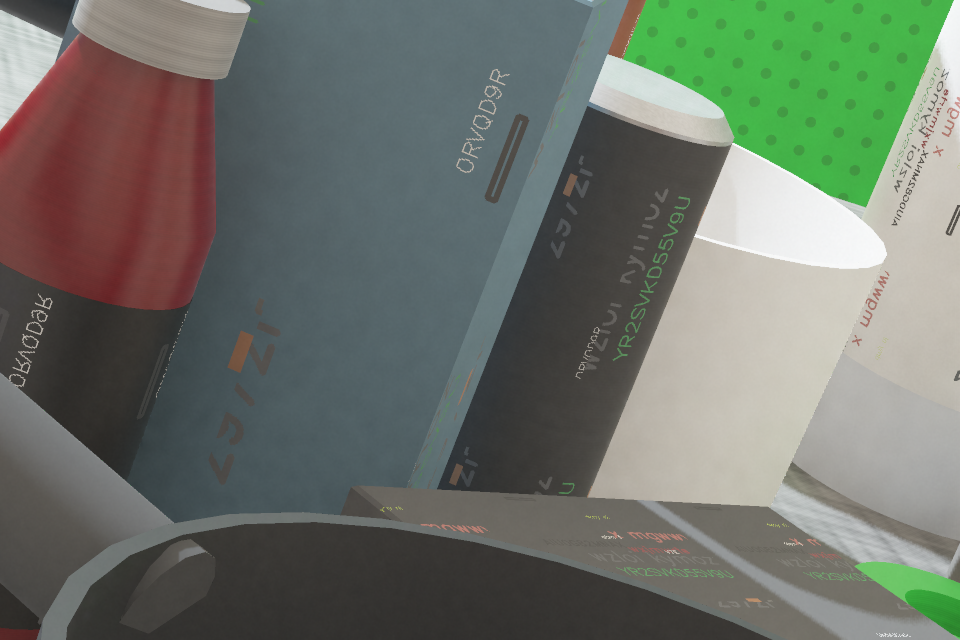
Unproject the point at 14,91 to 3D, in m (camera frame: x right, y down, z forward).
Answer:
(-0.164, -0.080, 0.961)

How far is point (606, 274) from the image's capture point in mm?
599

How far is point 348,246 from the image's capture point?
0.53 m

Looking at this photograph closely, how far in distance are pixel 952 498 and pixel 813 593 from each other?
31.7cm

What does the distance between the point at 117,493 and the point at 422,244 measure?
0.17 meters

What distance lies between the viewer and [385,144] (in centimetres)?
52.4

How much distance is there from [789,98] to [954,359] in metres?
2.27

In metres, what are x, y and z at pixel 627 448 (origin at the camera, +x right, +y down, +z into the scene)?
(0.037, 0.033, 0.691)

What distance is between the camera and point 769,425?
0.71m

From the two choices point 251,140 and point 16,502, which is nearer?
point 16,502

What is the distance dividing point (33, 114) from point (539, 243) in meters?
0.14

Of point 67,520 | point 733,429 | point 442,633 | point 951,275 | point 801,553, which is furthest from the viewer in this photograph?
point 951,275

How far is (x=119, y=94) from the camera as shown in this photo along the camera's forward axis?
1.609 feet

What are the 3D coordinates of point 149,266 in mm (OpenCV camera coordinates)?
(-60, -10, 496)

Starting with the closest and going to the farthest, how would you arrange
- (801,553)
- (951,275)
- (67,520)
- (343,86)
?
1. (67,520)
2. (343,86)
3. (801,553)
4. (951,275)

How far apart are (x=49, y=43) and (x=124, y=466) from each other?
559 mm

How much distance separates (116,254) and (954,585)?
0.33 metres

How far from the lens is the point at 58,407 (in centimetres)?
49.9

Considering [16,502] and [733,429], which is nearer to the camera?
[16,502]

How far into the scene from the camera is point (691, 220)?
23.92 inches

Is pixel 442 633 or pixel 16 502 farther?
pixel 442 633

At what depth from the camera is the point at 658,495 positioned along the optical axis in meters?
0.70

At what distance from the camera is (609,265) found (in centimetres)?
59.8
